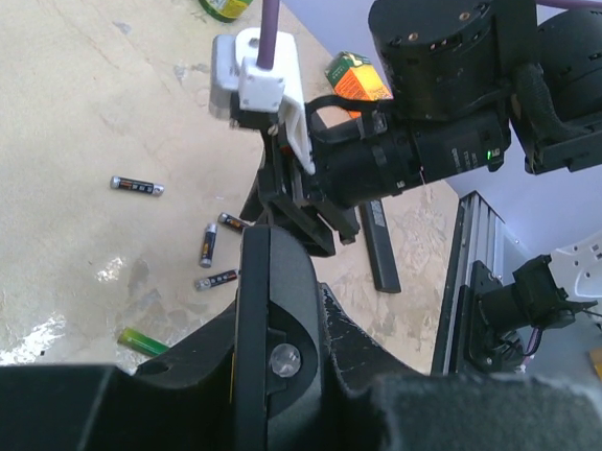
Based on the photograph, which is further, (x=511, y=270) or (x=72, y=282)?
(x=511, y=270)

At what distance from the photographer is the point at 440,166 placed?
0.793 feet

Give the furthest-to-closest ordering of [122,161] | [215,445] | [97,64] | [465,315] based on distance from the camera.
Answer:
[465,315] → [97,64] → [122,161] → [215,445]

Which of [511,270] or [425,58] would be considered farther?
[511,270]

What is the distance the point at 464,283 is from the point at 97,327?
521 mm

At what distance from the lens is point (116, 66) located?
405 millimetres

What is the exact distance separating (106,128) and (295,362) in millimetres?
351

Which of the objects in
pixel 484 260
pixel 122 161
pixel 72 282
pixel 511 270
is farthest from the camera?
pixel 511 270

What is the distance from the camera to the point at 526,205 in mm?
788

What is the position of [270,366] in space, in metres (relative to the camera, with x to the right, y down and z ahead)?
(-0.006, 0.028, 0.080)

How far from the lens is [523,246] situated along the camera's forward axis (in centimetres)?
83.6

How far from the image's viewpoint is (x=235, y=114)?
197 mm

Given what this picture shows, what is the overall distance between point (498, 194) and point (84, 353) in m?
0.765

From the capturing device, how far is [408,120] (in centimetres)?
23.4

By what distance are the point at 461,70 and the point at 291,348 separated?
161 millimetres

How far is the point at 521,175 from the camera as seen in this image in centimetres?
75.8

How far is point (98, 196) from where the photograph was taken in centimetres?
33.4

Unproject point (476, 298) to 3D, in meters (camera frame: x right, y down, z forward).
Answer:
(0.266, 0.110, 0.610)

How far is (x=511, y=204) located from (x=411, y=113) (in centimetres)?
68.5

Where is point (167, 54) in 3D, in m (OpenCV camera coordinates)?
(-0.149, -0.191, 0.456)

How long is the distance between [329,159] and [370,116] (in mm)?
37

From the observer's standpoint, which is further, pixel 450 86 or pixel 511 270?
pixel 511 270

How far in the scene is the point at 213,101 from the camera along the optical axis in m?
0.195
